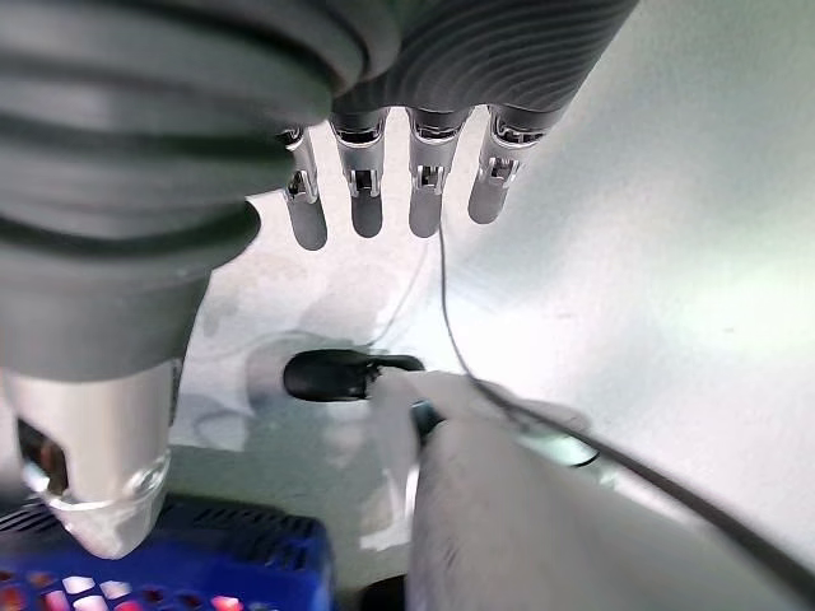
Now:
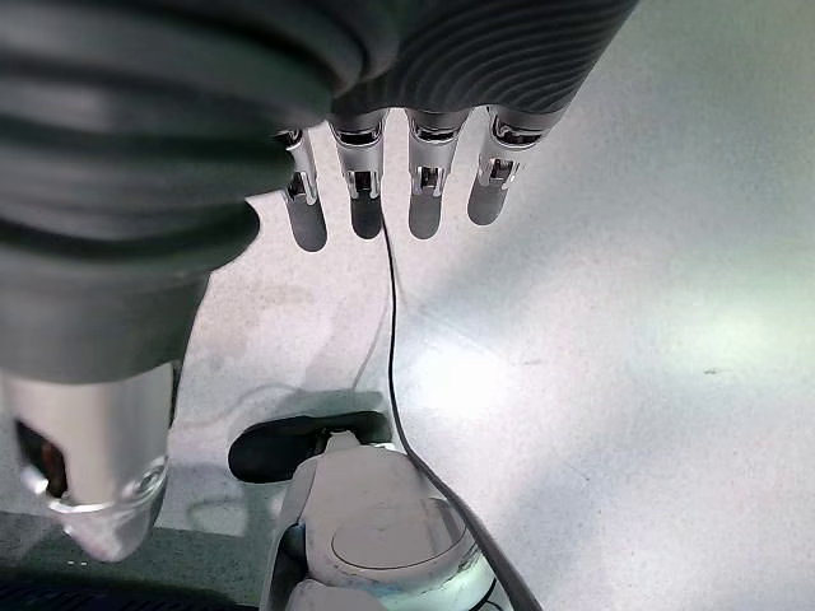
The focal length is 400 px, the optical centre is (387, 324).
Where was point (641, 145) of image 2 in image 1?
[683, 107]
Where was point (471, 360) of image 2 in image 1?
[508, 312]
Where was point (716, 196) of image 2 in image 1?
[751, 161]
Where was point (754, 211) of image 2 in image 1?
[785, 178]
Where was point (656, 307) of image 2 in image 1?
[685, 267]
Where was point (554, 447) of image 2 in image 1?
[580, 394]
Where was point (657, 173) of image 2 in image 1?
[697, 136]
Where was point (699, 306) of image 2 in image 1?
[726, 267]
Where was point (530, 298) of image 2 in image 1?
[567, 255]
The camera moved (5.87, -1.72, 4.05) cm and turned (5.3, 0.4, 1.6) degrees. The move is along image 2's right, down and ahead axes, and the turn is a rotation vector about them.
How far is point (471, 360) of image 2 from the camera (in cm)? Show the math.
Match in image 1: (508, 312)
Lens distortion: small
Without the rotation = (508, 312) rotated by (-5.3, -0.4, -1.6) degrees = (505, 346)
Disparity in x = 505 - 471 = 34 px
Pixels from centre = 505 - 387 = 118 px
Depth = (focal length * move right - pixels from centre * move ahead) / disparity = (400 * 5.87 - 118 * 4.05) / 34 = (2348 - 477.9) / 34 = 1870.1 / 34 = 55.0 cm
